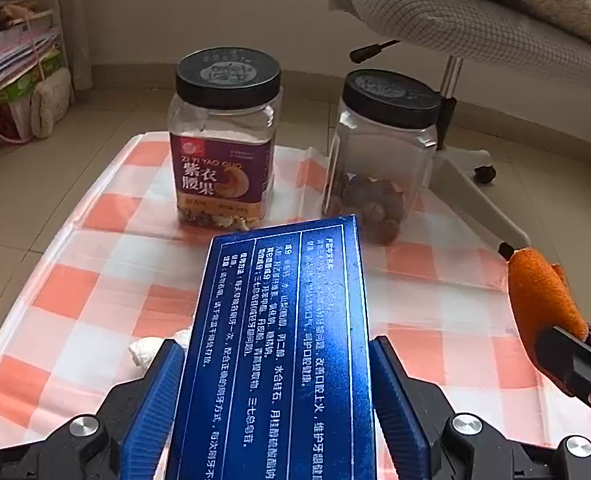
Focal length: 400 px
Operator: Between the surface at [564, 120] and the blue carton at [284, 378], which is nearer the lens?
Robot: The blue carton at [284, 378], I think.
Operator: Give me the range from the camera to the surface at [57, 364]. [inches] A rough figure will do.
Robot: It's roughly 11in from the lens.
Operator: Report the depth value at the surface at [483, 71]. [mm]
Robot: Roughly 1110mm.
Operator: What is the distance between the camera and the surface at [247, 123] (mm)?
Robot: Close to 324mm.
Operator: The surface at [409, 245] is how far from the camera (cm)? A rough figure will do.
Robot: Close to 43cm.
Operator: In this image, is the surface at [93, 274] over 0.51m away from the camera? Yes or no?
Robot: No.
